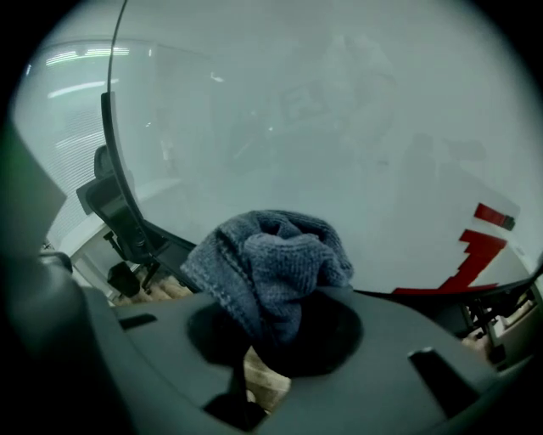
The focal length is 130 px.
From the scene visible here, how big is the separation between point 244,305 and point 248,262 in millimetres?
23

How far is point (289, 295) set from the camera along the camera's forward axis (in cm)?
6.3

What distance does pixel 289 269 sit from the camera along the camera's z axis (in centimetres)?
6.1

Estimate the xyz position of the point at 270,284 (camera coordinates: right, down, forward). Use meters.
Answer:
(-0.003, 0.035, 0.063)

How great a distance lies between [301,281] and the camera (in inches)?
2.42

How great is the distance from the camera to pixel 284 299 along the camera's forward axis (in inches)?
2.45

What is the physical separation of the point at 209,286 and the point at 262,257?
3.1cm

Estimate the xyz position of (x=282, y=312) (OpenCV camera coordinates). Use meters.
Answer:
(0.004, 0.053, 0.063)

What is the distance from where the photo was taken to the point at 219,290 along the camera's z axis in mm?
55

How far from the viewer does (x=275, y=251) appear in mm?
62

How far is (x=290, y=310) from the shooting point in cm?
6.5

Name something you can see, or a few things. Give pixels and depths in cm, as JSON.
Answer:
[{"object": "bunched grey cloth", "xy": [270, 259], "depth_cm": 6.1}]

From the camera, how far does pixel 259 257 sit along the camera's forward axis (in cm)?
6.1
